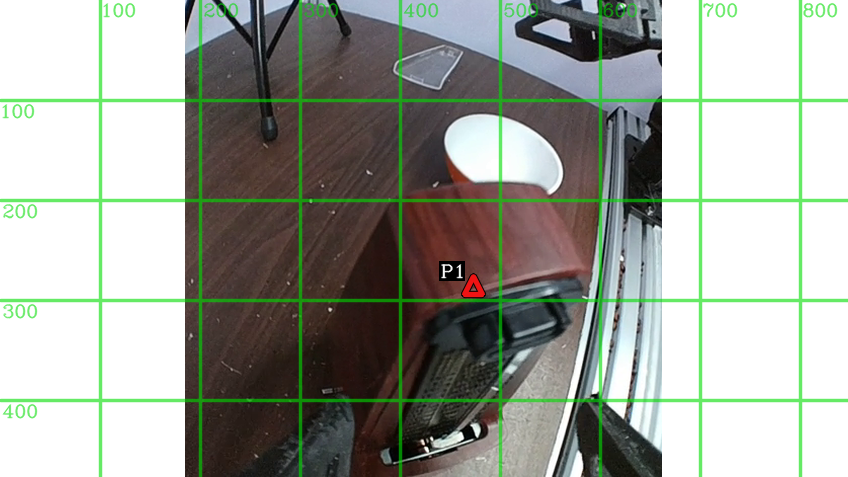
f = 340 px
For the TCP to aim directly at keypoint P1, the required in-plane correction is 0cm to the right and 6cm up.
